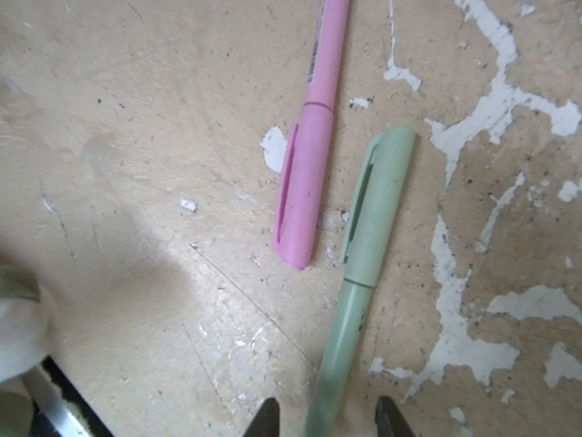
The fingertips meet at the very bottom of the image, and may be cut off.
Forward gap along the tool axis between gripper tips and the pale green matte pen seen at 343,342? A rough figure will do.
2 centimeters
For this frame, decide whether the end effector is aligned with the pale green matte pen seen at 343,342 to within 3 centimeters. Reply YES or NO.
YES
